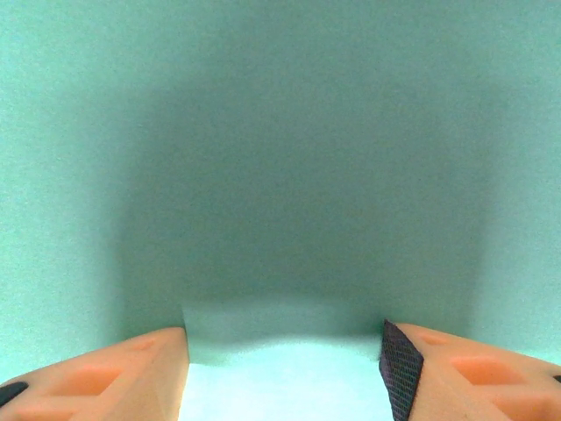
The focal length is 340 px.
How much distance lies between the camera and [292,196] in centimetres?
8.0

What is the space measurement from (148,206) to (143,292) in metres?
0.023

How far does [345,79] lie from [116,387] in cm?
7.5

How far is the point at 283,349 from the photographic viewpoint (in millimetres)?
93

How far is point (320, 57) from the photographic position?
7.1cm

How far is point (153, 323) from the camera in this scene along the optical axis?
0.296ft

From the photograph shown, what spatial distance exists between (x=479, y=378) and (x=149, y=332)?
0.262 feet

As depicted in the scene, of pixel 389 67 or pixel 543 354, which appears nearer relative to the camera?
pixel 389 67

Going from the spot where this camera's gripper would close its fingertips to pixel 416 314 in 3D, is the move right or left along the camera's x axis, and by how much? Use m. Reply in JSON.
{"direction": "right", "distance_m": 0.034}

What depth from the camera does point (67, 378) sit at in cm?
6.5

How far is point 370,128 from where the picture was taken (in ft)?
0.248

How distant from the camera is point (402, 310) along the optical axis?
0.293 feet

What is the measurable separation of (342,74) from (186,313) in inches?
2.74

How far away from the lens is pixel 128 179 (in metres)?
0.079

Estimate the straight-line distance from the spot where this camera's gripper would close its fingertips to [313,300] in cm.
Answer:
1.5

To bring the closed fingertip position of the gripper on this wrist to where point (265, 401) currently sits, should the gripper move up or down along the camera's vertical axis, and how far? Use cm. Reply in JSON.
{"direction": "down", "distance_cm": 2.0}

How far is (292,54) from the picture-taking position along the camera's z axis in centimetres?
7.1

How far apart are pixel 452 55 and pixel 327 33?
0.088 ft

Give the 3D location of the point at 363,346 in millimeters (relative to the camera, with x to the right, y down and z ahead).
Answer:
(22, 37, 93)

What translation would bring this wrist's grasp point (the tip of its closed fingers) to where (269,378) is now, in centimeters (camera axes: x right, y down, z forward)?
(-0.5, 1.2, 0.2)

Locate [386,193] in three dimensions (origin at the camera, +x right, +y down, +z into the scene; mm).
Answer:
(24, -4, 80)

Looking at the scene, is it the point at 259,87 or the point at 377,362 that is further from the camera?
the point at 377,362

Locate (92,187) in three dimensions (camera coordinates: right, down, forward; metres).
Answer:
(-0.044, -0.005, 0.079)

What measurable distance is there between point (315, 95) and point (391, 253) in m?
0.042
